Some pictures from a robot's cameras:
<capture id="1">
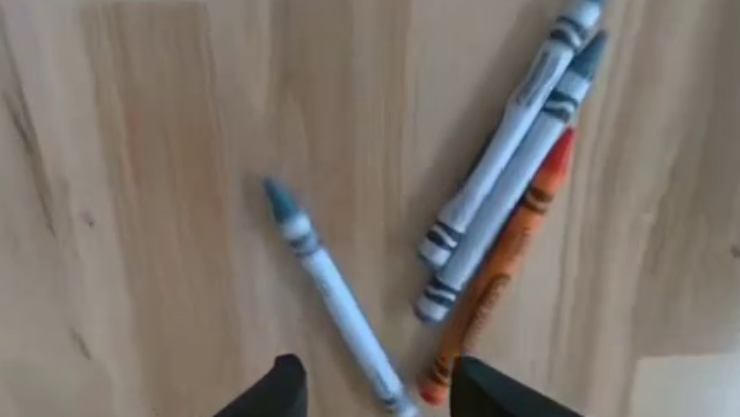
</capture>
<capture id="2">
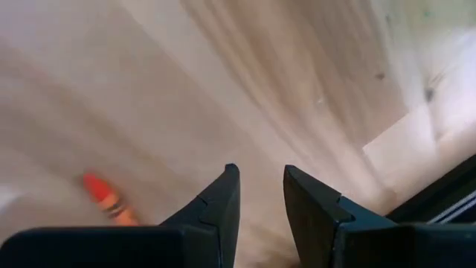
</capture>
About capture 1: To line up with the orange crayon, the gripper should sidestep right.
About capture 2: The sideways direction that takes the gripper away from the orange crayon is right.
